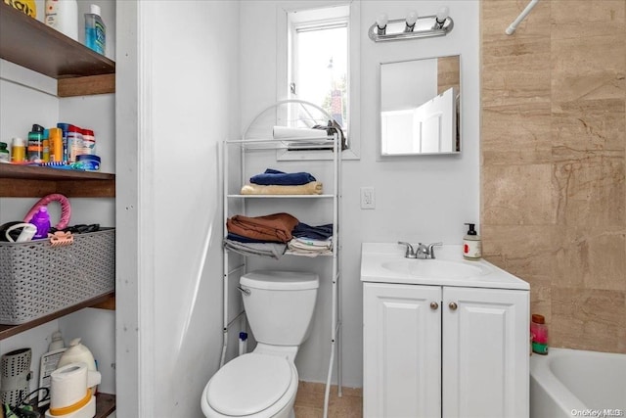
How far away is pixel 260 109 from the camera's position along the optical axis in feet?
5.80

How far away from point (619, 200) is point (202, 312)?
201cm

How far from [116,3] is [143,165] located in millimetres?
542

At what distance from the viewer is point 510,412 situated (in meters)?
1.09

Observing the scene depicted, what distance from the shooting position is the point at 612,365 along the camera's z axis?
1.37 metres

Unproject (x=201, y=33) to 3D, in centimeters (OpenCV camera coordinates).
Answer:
(-51, -80, 136)

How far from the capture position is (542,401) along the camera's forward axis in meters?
1.16

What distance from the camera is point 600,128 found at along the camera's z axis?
1399mm

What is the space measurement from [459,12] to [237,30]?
1.23m

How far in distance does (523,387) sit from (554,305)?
23.2 inches

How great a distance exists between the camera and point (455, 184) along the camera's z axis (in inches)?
61.7

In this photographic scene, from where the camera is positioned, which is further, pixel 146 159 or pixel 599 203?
pixel 599 203

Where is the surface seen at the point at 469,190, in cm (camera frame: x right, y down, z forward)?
(82, -10, 156)

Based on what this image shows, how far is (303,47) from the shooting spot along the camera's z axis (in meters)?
1.86

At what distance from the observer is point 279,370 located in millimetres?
1230

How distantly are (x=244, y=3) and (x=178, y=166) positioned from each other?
123cm

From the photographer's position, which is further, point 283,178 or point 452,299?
point 283,178

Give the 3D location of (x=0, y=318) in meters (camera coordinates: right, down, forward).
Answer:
(-0.80, 0.28, 0.76)

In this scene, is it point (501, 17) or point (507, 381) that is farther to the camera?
point (501, 17)

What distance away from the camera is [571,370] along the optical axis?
4.54 feet

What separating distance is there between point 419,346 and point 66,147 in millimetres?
1444
